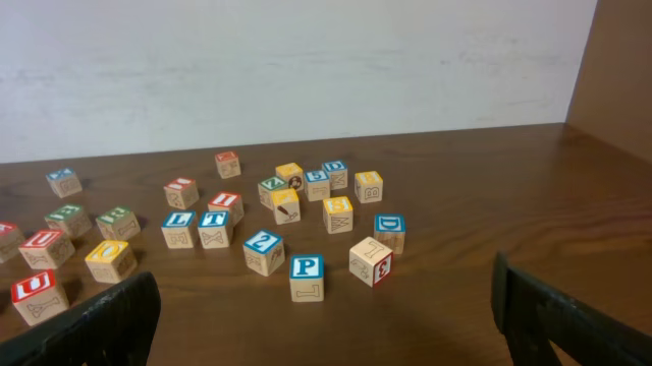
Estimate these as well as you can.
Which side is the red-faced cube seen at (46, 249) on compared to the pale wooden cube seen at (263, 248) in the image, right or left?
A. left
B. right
A.

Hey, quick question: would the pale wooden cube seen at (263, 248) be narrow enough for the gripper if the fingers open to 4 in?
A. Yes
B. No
A.

